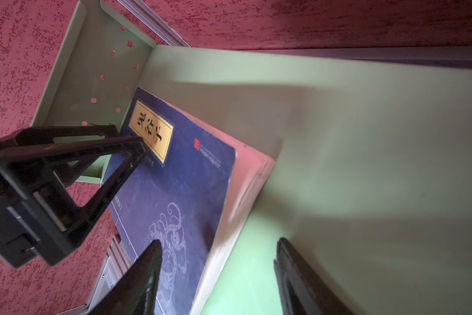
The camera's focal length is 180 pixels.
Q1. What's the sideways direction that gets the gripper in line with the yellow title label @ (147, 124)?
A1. Left

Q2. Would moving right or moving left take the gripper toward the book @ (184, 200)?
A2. Left

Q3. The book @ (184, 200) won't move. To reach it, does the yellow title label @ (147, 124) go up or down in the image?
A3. Down

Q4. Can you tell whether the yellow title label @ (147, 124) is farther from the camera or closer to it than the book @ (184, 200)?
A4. Farther

